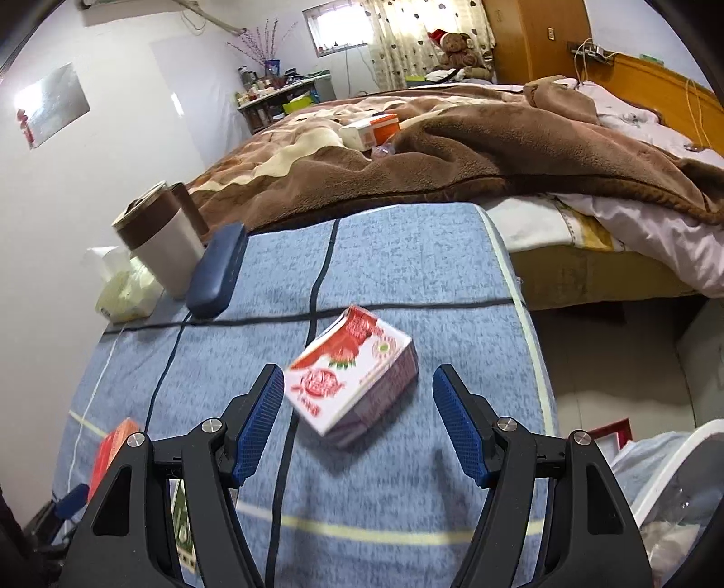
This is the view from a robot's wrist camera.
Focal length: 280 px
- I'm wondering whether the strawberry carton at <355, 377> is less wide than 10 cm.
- Yep
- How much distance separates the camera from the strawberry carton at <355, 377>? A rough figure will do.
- About 14 cm
